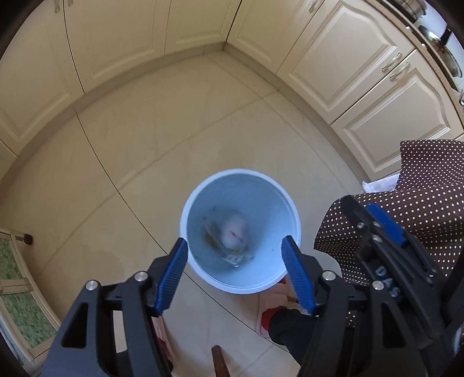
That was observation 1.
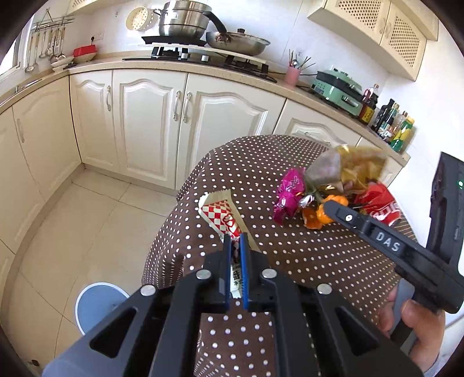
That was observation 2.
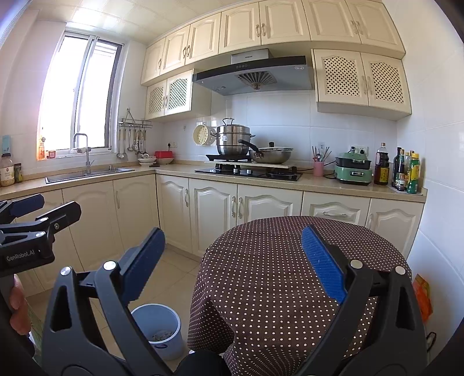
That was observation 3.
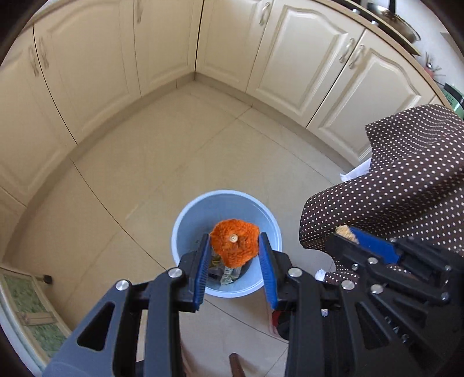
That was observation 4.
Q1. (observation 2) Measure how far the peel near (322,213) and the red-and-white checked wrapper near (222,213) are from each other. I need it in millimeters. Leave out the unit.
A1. 119

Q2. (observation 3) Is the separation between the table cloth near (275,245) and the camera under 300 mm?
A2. No.

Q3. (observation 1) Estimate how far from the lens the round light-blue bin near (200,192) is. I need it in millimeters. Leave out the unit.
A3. 328

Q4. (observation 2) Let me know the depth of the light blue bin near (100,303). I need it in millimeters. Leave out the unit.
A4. 442

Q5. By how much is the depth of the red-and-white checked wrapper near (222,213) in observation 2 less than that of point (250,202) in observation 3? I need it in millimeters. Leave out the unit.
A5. 965

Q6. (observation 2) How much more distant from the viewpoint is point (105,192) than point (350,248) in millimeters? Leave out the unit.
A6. 752

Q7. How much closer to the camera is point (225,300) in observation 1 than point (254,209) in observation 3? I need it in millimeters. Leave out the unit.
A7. 593

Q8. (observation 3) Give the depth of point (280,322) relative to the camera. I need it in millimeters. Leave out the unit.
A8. 207

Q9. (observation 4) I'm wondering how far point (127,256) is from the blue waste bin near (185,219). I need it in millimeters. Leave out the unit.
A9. 343

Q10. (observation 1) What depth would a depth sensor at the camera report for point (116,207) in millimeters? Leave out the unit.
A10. 497

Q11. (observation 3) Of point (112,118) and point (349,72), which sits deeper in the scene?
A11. point (112,118)

